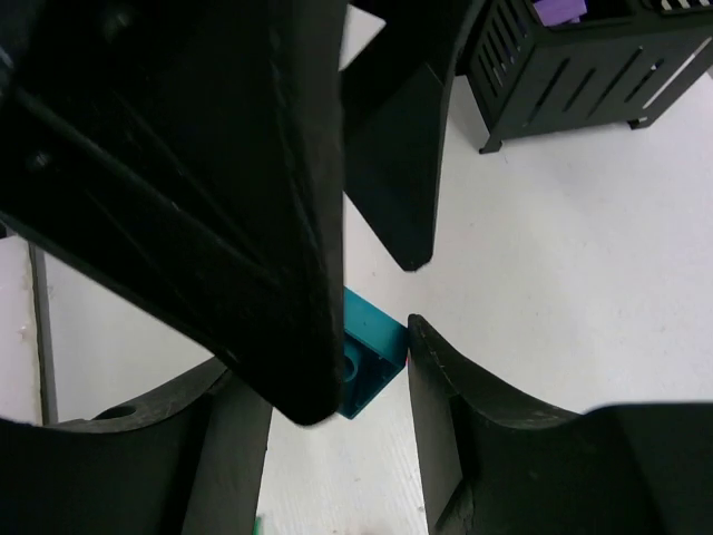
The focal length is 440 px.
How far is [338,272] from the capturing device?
3.21 inches

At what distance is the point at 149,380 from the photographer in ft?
1.10

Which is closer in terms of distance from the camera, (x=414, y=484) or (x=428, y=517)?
(x=428, y=517)

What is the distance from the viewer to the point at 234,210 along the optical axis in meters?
0.07

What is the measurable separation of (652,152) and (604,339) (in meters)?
0.21

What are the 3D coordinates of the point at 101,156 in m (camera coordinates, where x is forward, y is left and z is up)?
(0.069, 0.041, 0.018)

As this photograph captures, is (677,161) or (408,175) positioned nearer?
(408,175)

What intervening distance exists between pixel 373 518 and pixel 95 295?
27.9 centimetres

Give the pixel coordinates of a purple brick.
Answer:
(557,12)

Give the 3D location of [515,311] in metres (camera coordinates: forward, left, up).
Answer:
(0.372, -0.132, -0.034)

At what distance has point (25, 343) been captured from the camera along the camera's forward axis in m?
0.34

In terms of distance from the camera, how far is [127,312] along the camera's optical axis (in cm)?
35.4

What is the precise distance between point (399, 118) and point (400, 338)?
0.08m

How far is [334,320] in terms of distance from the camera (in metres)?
0.08

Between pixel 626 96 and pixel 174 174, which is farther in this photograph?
pixel 626 96

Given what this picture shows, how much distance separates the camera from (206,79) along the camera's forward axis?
0.215 feet

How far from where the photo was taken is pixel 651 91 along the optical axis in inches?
15.42

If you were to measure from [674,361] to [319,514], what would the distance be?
313mm
